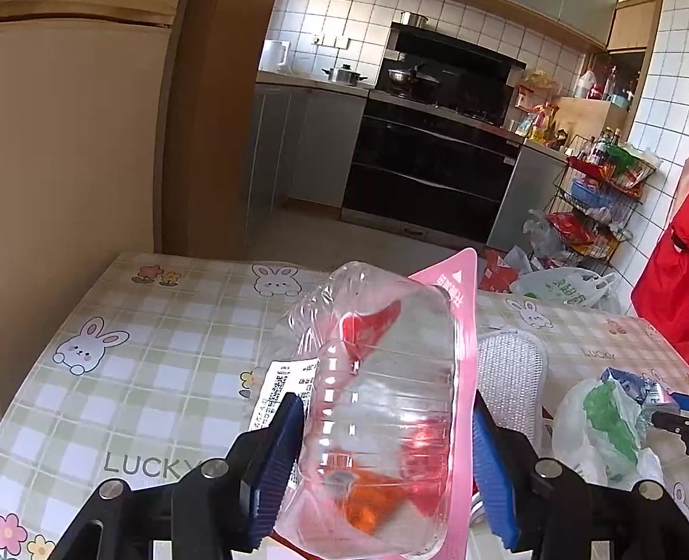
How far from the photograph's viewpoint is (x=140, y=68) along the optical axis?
46.3 centimetres

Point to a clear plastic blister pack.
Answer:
(382, 384)

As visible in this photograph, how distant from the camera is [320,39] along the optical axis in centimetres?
217.8

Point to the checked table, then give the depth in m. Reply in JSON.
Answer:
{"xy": [143, 360], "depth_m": 0.364}

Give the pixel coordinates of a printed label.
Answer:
(287,384)

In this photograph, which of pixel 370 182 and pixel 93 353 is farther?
pixel 370 182

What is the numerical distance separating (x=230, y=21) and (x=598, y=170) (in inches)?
60.10

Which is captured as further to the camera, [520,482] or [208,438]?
[208,438]

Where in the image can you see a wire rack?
[598,204]

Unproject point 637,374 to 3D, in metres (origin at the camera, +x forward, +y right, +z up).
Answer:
(0.515, 0.550, -0.172)

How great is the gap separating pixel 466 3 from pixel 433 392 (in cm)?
274.4

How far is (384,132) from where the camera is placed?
194.2 cm

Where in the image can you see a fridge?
(23, 175)

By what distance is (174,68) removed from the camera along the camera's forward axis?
22.47 inches

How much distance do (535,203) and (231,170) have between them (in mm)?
1764

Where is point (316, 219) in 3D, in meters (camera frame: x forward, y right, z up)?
(2.133, -0.167, 0.355)

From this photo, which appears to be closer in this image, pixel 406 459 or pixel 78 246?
pixel 406 459

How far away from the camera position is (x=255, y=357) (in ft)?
1.342

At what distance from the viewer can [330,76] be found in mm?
2198

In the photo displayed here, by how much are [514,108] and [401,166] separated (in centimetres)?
99.0

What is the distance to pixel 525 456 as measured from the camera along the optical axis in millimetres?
75

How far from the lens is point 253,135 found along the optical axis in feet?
4.067
